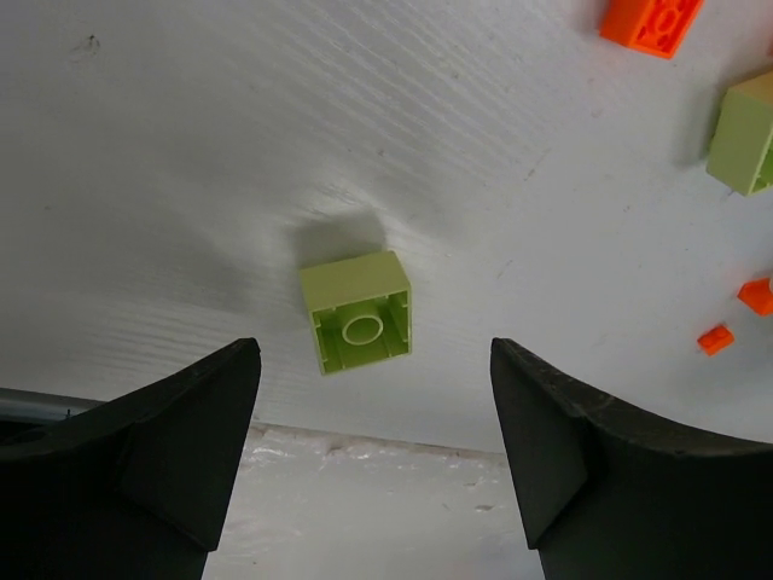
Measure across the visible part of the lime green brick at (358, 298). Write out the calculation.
Real size ≈ 3.4 cm
Opposite edges: (349, 260), (373, 361)
Size in the image = sqrt((373 - 349)^2 + (361 - 260)^2) = 104 px
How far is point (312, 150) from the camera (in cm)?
12.8
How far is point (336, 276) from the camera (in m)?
0.146
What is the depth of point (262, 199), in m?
0.133
